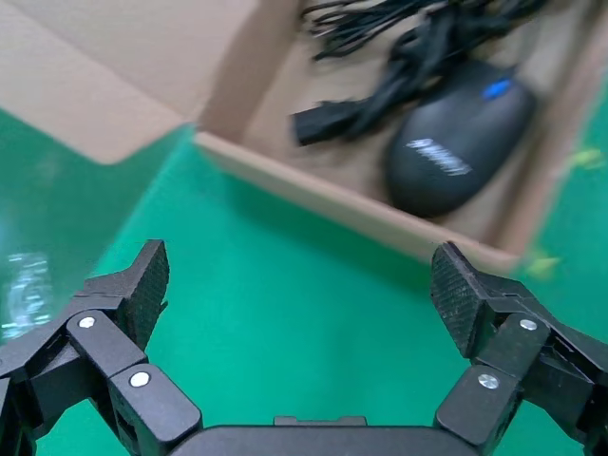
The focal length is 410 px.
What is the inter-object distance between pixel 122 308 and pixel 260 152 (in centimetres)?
17.9

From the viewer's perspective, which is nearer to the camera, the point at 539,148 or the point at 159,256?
the point at 159,256

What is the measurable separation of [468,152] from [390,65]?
78 mm

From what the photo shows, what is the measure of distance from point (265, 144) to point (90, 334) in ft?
0.651

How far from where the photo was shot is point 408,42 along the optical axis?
0.841 feet

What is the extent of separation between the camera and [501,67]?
0.770 feet

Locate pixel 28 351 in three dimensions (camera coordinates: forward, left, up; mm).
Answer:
(91, 64, -29)

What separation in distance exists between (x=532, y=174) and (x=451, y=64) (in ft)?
0.262

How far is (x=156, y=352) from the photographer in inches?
9.96

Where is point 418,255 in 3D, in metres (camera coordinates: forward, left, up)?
(0.241, -0.065, -0.016)

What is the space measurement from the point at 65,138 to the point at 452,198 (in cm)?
27.1

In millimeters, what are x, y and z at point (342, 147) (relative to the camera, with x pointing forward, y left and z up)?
(269, -24, 52)

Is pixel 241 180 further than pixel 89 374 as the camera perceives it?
Yes

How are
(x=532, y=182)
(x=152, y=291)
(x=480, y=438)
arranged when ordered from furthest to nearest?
(x=532, y=182)
(x=152, y=291)
(x=480, y=438)

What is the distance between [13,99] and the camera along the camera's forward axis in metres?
0.309

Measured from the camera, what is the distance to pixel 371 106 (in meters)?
0.255

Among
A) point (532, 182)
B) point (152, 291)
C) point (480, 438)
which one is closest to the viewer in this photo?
point (480, 438)

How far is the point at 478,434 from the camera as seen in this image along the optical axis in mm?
73

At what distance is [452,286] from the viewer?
14.2cm

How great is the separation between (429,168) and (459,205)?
0.090ft

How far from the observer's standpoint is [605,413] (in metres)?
0.095

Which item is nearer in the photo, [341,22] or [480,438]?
[480,438]

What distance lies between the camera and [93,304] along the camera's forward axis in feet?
0.359
